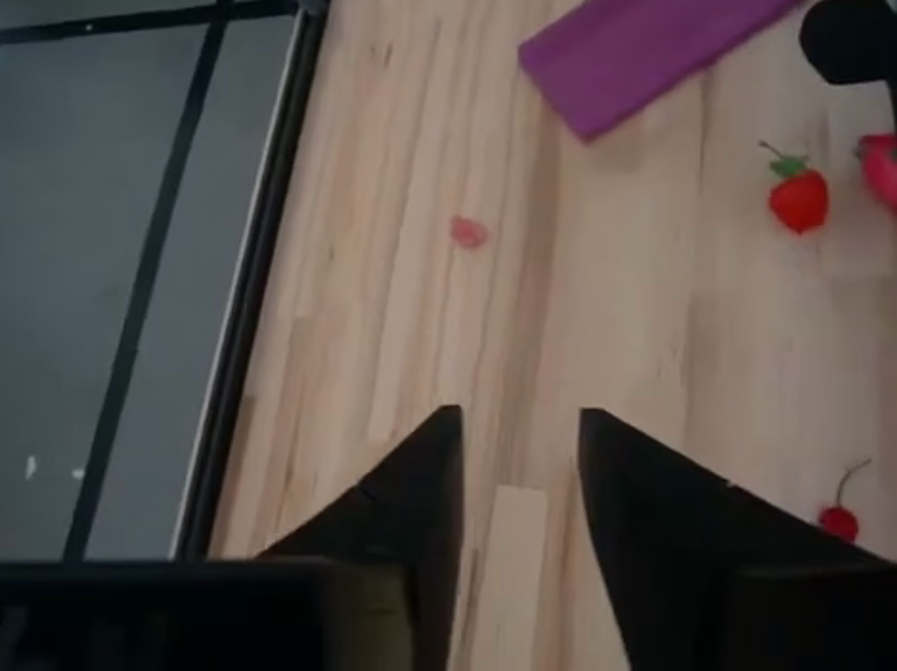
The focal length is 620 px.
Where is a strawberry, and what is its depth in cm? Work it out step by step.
Pixel: (798, 201)
Opposite edges: (792, 155), (804, 232)
Apparent size = √((804 - 792)² + (232 - 155)²) = 78 px
True size ≈ 5.8 cm
Depth = focal length · true size / apparent size = 620 · 5.8 / 78 = 46.1 cm
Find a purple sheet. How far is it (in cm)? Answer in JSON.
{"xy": [645, 31], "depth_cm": 54.0}
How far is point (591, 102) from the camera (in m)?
0.539
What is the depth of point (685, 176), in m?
0.504
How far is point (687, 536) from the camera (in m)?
0.066
